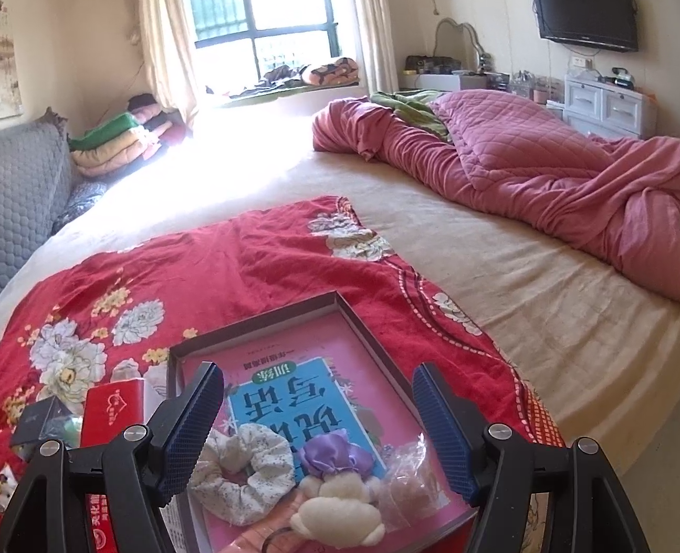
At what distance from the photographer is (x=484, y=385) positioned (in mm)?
289

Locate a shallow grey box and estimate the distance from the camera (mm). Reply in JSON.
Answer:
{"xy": [358, 326], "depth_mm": 368}

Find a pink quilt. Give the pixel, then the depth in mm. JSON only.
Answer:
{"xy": [537, 174], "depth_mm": 568}

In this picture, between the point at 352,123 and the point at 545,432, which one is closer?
the point at 545,432

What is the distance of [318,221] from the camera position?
0.646 m

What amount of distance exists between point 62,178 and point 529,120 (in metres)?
2.034

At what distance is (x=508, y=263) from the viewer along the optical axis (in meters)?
0.465

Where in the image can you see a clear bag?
[410,478]

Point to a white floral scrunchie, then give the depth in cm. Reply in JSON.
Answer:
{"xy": [243, 473], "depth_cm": 23.6}

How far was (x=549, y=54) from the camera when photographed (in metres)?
1.545

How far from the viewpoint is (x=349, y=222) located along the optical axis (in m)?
0.639

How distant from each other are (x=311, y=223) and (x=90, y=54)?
2.899m

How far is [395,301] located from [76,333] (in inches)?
21.66

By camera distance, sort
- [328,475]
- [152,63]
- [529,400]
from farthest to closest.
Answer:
[152,63], [529,400], [328,475]

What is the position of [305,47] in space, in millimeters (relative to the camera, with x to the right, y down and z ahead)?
(-346, -2600, 3002)

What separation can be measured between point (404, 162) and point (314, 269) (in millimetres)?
484

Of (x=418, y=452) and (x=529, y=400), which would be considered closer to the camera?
(x=418, y=452)

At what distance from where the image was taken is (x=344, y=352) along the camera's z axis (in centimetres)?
36.0

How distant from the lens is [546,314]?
0.364 metres

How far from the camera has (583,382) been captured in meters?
0.272

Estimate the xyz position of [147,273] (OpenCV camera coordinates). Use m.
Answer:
(-0.383, -0.006, 0.566)
